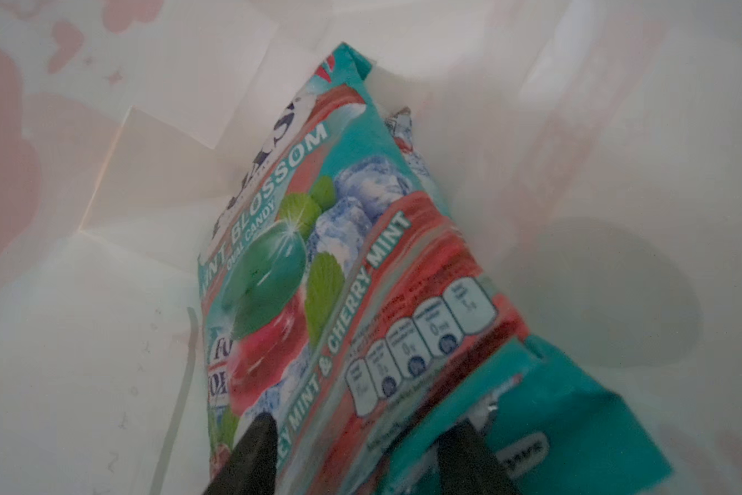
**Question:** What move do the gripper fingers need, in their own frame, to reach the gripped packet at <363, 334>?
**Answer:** 3 millimeters to the right, then 11 millimeters up, then 21 millimeters forward

